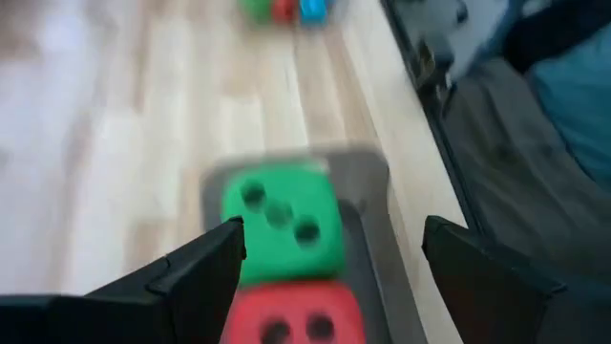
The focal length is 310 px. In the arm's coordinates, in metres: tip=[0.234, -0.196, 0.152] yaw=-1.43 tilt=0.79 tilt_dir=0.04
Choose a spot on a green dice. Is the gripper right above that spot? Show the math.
Green dice: at (279, 222)
Going straight down, the gripper lands at: (311, 266)
Gap right in the image ≈ -0.020 m
Gap up in the image ≈ 0.027 m
Image right, in the arm's axes = (cos(yaw), sin(yaw)) = (cos(-1.43), sin(-1.43)) = (0.140, -0.990)
Image up, in the arm's axes = (-sin(yaw), cos(yaw)) = (0.990, 0.140)
Move = gap right * image right + gap up * image up = -0.020 * (0.140, -0.990) + 0.027 * (0.990, 0.140) = (0.024, 0.024) m
New position = tip + move = (0.234, -0.196) + (0.024, 0.024) = (0.258, -0.172) m
Length of the move = sqrt(0.024^2 + 0.024^2) = 0.034 m
Lined up (within 0.02 m)? 0.034 >= 0.02, so no
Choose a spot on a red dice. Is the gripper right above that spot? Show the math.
Red dice: at (296, 315)
Going straight down, the gripper lands at: (311, 266)
Gap right in the image ≈ -0.009 m
Gap up in the image ≈ -0.028 m
Image right, in the arm's axes = (cos(yaw), sin(yaw)) = (cos(-1.43), sin(-1.43)) = (0.140, -0.990)
Image up, in the arm's axes = (-sin(yaw), cos(yaw)) = (0.990, 0.140)
Move = gap right * image right + gap up * image up = -0.009 * (0.140, -0.990) + (-0.028) * (0.990, 0.140) = (-0.029, 0.005) m
New position = tip + move = (0.234, -0.196) + (-0.029, 0.005) = (0.205, -0.191) m
Length of the move = sqrt((-0.029)^2 + 0.005^2) = 0.029 m
Lined up (within 0.02 m)? 0.029 >= 0.02, so no
